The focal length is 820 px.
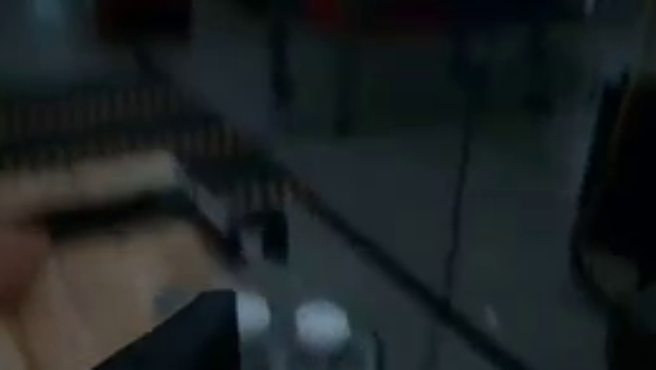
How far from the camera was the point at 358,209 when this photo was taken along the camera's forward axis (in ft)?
9.587

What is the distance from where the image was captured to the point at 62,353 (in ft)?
2.598

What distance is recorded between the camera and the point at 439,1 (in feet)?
11.098

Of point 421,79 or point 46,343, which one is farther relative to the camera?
point 421,79

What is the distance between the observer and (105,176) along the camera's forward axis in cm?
111.9

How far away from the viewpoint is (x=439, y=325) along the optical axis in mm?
2331

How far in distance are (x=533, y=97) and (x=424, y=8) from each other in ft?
3.098

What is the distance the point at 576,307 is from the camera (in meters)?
2.447

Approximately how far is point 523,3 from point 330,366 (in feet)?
10.093

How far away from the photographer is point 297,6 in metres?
3.516

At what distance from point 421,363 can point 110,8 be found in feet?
7.447

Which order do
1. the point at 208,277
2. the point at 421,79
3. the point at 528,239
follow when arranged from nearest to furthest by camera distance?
the point at 208,277
the point at 528,239
the point at 421,79

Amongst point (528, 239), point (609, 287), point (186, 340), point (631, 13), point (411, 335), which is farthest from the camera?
point (631, 13)

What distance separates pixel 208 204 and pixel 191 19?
3.004 meters

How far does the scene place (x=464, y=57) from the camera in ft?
13.094

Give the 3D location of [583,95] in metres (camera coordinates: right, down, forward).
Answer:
(1.275, -0.446, 4.049)

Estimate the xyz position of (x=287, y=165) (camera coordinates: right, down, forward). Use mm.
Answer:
(-153, -73, 3220)

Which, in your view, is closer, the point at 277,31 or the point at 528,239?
the point at 528,239

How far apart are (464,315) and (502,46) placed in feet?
6.603

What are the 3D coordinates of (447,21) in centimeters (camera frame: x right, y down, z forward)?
(50.1, -68.2, 343.0)

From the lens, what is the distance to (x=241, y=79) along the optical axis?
3.851 meters

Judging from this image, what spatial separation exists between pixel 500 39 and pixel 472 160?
2.928 ft

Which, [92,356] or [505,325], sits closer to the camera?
[92,356]
